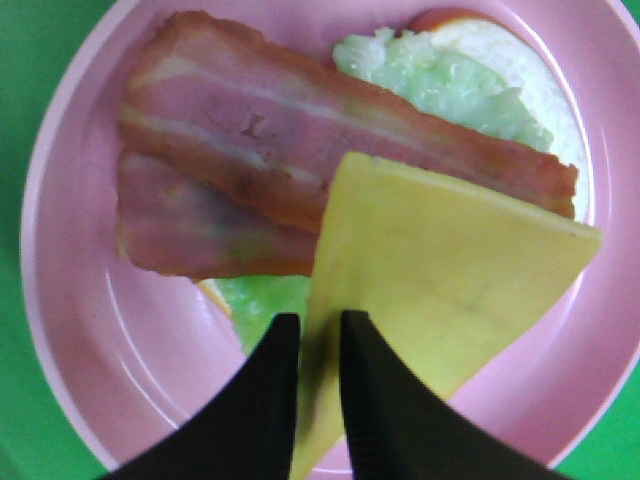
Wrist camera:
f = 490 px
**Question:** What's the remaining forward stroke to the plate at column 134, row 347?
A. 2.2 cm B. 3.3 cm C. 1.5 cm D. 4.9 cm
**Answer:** B. 3.3 cm

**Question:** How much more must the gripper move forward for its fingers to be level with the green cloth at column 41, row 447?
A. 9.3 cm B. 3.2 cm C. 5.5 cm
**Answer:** B. 3.2 cm

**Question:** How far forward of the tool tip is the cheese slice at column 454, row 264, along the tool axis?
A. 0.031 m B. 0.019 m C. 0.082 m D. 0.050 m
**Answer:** B. 0.019 m

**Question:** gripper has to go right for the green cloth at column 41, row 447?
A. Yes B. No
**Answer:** B. No

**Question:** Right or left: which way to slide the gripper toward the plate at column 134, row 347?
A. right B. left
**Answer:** B. left

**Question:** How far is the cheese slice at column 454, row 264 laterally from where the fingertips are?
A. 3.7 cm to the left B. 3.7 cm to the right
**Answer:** B. 3.7 cm to the right

